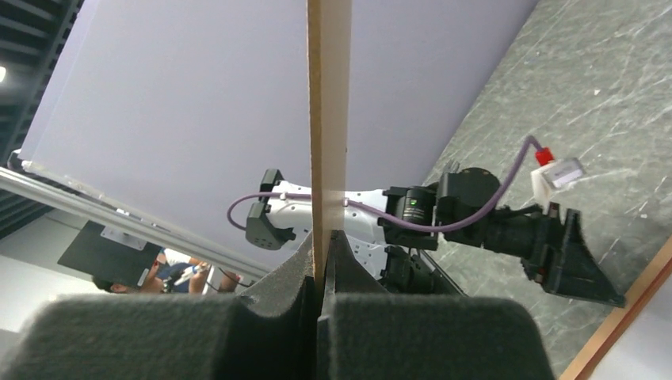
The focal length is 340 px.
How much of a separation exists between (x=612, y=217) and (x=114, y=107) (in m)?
0.995

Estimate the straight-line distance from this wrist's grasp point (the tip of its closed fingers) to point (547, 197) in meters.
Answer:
0.378

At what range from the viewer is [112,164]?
829 millimetres

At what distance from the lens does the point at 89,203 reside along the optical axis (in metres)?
0.804

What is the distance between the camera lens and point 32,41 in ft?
11.566

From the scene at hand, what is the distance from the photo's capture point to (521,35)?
2.846ft

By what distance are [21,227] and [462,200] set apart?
5.252m

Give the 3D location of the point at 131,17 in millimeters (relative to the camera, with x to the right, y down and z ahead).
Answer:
(-462, -374, 744)

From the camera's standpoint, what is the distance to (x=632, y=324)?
16.29 inches

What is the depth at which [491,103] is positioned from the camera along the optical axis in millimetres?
851

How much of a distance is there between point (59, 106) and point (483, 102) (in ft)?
3.314

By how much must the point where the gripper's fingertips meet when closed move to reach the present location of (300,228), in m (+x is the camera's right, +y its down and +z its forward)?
(-0.061, 0.046, 0.404)

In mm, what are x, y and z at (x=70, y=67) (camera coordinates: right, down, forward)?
(-600, -266, 749)

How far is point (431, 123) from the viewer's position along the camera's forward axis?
0.944 m

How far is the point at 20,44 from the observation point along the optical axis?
11.196 feet

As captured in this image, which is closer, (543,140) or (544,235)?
(544,235)

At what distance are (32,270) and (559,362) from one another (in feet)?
15.371

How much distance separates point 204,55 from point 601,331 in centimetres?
88.8

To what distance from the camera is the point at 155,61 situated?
77.8cm

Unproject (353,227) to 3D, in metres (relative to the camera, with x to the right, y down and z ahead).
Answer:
(0.015, 0.055, 0.488)

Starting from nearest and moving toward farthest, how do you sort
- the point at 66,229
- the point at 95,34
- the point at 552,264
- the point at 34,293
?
1. the point at 552,264
2. the point at 95,34
3. the point at 34,293
4. the point at 66,229

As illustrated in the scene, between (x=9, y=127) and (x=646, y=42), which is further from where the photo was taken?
(x=9, y=127)

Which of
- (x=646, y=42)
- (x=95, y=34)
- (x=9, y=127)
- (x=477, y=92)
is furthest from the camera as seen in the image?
(x=9, y=127)

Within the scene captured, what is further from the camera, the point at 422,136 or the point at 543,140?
the point at 422,136

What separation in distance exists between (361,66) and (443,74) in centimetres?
22.6

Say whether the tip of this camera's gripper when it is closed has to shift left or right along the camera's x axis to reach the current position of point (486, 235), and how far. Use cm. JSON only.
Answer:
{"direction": "right", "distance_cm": 19.0}

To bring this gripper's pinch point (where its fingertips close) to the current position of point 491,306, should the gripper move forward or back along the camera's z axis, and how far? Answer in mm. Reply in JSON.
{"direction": "back", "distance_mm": 116}
